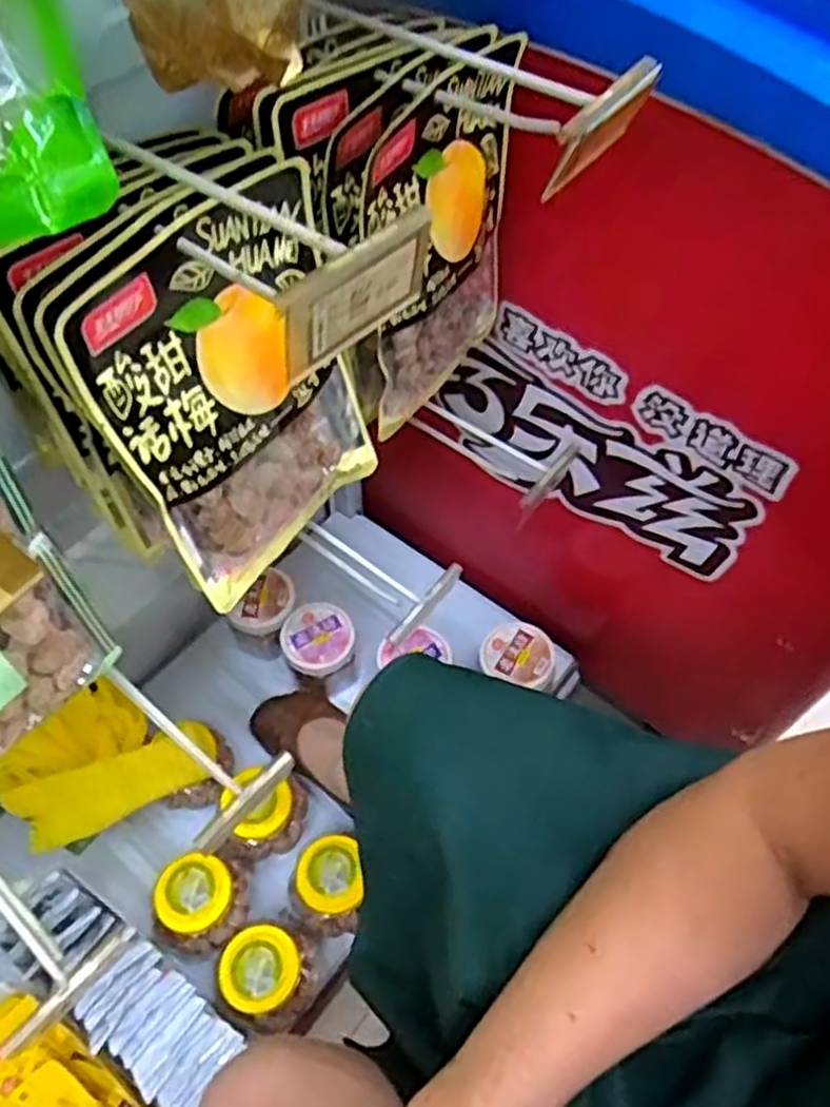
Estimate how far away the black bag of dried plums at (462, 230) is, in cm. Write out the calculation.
Endpoints: (439, 76), (416, 414)
Real size ≈ 23.5 cm
Size in pixels = sqrt((439 - 416)^2 + (414 - 76)^2) = 339 px
Focal length ≈ 780 px
Distance = focal length * real size / size in pixels = 780 * 23.5 / 339 = 54.1 cm
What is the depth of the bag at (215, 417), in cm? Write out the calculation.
Endpoints: (146, 207), (330, 498)
Real size ≈ 20.2 cm
Size in pixels = sqrt((330 - 146)^2 + (498 - 207)^2) = 344 px
Distance = focal length * real size / size in pixels = 780 * 20.2 / 344 = 45.8 cm
